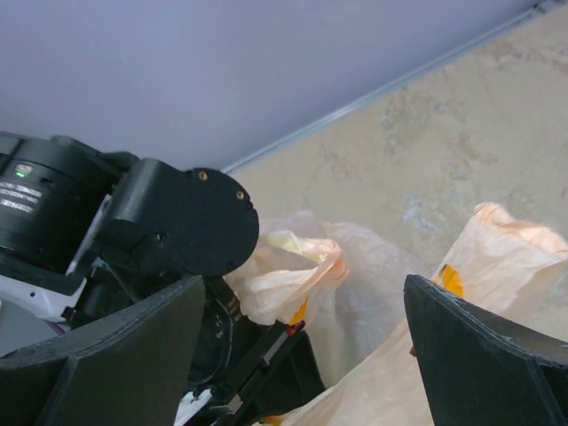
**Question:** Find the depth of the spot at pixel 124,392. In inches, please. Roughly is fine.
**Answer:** The depth is 3 inches.

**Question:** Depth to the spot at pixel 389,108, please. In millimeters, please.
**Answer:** 595 millimeters from the camera.

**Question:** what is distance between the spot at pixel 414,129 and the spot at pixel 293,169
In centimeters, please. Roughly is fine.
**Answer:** Estimated: 19 centimeters.

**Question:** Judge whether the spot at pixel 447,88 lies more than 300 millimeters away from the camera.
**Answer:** yes

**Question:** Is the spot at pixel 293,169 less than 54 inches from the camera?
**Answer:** yes

